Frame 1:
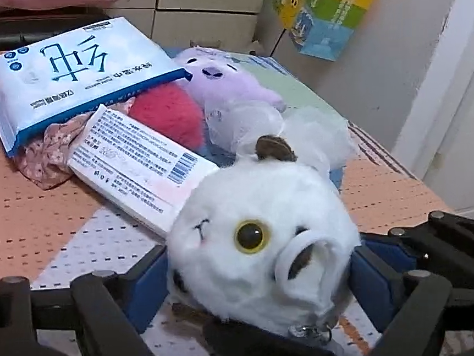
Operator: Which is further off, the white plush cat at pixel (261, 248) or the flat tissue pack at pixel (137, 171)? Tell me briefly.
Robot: The flat tissue pack.
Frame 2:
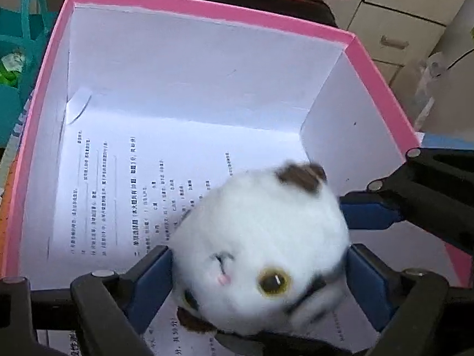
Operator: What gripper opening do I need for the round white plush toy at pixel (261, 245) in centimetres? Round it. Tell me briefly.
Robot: Approximately 7 centimeters.
